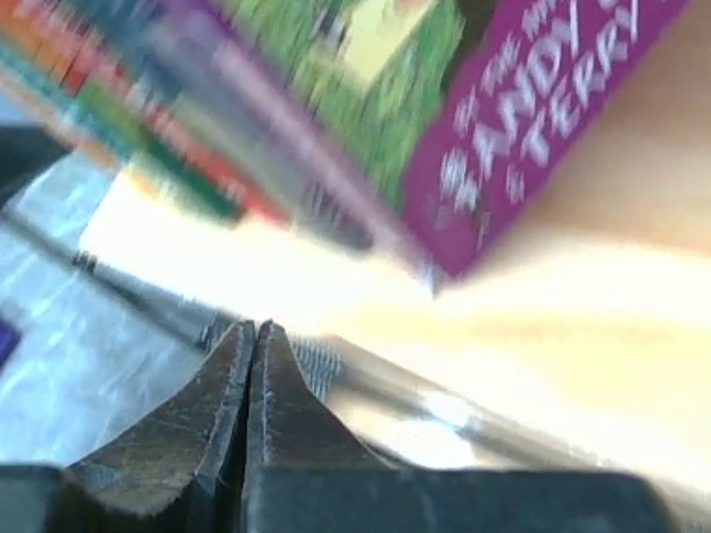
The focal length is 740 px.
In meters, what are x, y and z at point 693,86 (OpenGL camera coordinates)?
(0.062, 0.033, -0.140)

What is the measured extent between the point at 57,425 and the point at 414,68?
38.4 centimetres

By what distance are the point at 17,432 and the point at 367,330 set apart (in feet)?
1.198

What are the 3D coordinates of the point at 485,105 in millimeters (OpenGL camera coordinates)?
(21, 26, -123)

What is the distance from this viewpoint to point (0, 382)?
465 mm

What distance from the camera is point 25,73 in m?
0.144

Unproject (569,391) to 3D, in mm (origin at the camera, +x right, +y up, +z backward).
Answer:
(35, -20, -124)

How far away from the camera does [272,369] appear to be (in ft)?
0.375

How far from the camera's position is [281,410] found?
0.316 ft

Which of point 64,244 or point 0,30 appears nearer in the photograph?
point 0,30

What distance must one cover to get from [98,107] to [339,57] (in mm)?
72

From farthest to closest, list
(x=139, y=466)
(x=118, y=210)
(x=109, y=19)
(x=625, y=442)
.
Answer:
(x=118, y=210)
(x=625, y=442)
(x=109, y=19)
(x=139, y=466)

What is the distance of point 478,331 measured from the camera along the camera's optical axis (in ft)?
0.449

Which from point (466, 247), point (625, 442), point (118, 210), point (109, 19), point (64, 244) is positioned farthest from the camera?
point (64, 244)

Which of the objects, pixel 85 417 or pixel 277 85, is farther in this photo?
pixel 85 417

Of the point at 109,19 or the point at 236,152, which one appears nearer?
the point at 109,19

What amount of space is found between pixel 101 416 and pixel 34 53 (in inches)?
12.27

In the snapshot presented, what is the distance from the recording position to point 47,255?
506 millimetres

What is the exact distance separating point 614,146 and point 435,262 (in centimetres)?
4.1

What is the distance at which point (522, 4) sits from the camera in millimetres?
117

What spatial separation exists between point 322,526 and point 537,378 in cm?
10.1

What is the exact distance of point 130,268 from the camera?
194 millimetres

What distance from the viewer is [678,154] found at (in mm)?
135
